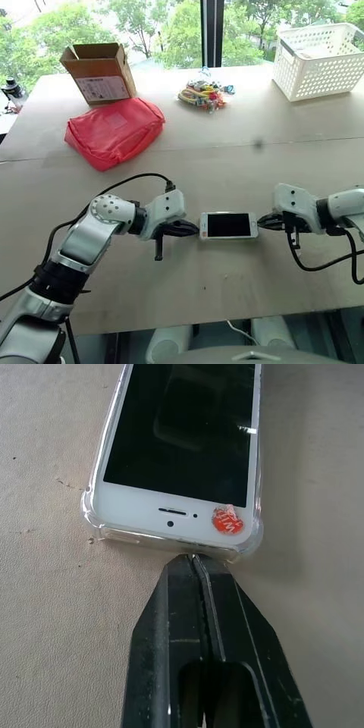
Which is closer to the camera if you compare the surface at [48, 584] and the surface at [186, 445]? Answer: Going with the surface at [48, 584].
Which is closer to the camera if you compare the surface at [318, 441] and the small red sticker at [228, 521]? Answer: Going with the small red sticker at [228, 521].
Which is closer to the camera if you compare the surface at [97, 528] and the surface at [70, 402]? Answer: Going with the surface at [97, 528].
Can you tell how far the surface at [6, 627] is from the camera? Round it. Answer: It's roughly 9 centimeters from the lens.
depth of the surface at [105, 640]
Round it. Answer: The depth is 9 centimeters.
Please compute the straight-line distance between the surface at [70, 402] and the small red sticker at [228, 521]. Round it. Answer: Just about 8 centimeters.
